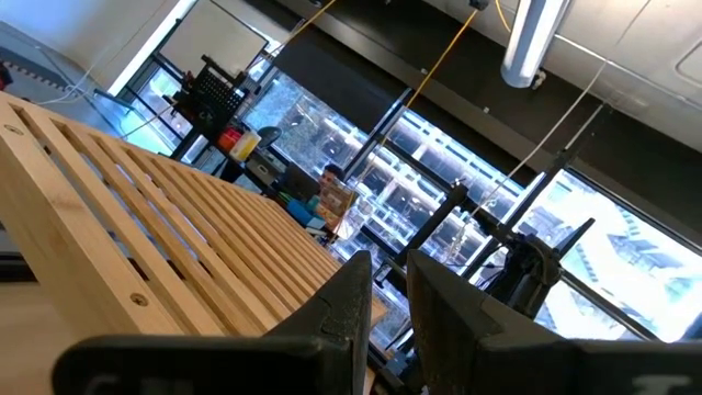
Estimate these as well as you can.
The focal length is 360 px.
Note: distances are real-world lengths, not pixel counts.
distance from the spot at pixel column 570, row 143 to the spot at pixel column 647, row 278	3.6 feet.
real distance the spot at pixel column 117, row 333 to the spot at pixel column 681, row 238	10.8 feet.
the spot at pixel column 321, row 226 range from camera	7.5 feet.
